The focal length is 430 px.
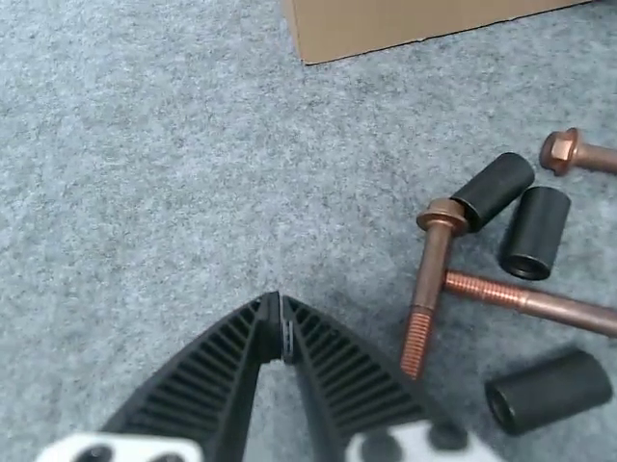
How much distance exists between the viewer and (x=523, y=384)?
0.459ft

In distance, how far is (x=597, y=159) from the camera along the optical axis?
0.601 ft

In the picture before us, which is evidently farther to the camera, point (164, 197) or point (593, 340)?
point (164, 197)

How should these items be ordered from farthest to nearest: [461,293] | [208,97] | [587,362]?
[208,97] → [461,293] → [587,362]

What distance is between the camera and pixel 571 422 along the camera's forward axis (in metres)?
0.147

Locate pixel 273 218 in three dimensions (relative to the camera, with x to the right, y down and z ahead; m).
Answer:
(-0.015, -0.005, 0.197)

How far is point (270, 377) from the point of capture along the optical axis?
0.164m

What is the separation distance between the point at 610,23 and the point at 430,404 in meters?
0.254

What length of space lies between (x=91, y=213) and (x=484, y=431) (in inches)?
7.51

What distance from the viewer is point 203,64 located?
252 mm

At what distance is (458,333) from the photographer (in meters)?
0.165

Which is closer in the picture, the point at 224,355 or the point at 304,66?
the point at 224,355

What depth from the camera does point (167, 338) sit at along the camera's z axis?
176 millimetres

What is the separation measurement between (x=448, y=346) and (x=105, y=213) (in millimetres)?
164

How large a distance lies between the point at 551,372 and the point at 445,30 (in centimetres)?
18.3

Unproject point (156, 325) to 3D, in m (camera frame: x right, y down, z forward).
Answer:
(-0.062, 0.039, 0.179)

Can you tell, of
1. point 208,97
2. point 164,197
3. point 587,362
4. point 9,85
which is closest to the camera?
point 587,362

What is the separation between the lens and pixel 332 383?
0.307 feet

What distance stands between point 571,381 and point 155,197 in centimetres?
18.4

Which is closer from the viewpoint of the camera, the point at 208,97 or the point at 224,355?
the point at 224,355

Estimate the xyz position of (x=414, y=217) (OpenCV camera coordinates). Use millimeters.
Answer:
(47, -6, 191)

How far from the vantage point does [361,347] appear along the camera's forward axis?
0.335 feet

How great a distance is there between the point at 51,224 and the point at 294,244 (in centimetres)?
11.8
